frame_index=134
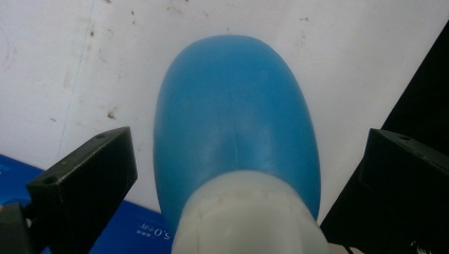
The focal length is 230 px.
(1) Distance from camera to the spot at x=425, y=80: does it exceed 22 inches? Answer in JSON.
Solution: {"estimate": false}
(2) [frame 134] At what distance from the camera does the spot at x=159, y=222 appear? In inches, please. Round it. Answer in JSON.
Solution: {"estimate_in": 9}
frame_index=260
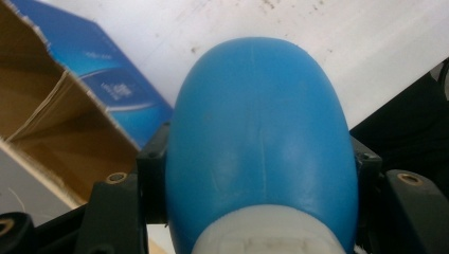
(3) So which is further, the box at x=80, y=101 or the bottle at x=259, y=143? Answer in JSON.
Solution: {"estimate": "box"}
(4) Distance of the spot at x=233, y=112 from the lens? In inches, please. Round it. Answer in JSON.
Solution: {"estimate_in": 3}
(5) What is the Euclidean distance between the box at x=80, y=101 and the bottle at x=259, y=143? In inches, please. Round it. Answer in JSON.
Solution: {"estimate_in": 11}
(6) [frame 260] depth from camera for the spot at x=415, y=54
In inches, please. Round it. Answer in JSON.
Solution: {"estimate_in": 13}
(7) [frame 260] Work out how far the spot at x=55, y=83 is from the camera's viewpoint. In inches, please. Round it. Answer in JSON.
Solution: {"estimate_in": 13}
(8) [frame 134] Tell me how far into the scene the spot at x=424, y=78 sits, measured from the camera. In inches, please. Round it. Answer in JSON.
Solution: {"estimate_in": 9}
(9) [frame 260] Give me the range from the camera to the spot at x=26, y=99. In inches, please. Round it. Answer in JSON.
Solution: {"estimate_in": 11}
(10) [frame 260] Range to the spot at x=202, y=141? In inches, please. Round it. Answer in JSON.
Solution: {"estimate_in": 3}
